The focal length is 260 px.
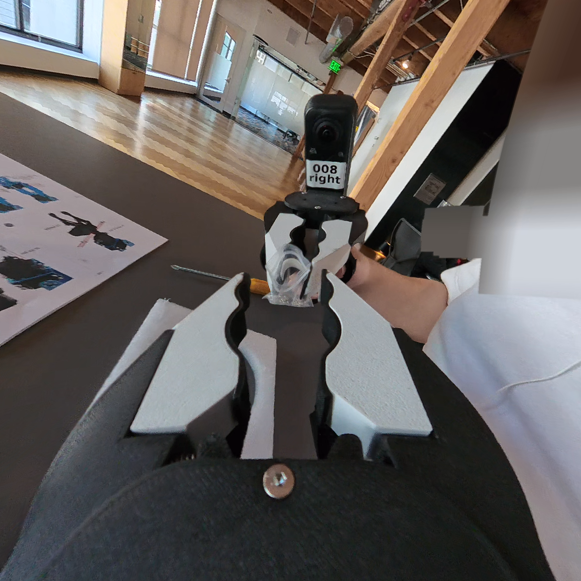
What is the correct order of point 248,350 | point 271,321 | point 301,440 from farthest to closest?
1. point 271,321
2. point 248,350
3. point 301,440

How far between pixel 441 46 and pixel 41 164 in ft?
8.492

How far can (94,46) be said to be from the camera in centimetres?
442.3

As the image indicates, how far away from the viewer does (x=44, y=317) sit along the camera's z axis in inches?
7.25

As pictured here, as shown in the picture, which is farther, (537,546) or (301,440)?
(301,440)

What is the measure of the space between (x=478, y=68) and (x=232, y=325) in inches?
224.43

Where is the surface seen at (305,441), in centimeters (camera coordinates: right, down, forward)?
(1.2, 12.2, 20.7)

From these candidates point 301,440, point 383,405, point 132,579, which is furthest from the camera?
point 301,440

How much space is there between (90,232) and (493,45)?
17.925 feet

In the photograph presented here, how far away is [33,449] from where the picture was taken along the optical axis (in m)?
0.131

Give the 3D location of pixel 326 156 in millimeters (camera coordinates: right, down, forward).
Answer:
(34, -126, 253)

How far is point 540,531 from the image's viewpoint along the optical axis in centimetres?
16.2

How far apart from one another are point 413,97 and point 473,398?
8.055 ft

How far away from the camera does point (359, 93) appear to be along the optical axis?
382.1 centimetres

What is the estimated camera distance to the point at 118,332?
0.202 meters

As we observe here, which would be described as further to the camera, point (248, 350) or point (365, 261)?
point (365, 261)

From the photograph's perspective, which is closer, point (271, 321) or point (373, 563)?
point (373, 563)

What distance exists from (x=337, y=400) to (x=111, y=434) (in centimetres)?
5.5

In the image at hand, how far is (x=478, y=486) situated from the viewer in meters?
0.052

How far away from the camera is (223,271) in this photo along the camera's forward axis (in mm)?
332

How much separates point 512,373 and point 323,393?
0.223 metres

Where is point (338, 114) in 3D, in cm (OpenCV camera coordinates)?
(3.9, -14.5, 22.2)

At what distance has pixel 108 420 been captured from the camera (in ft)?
0.208
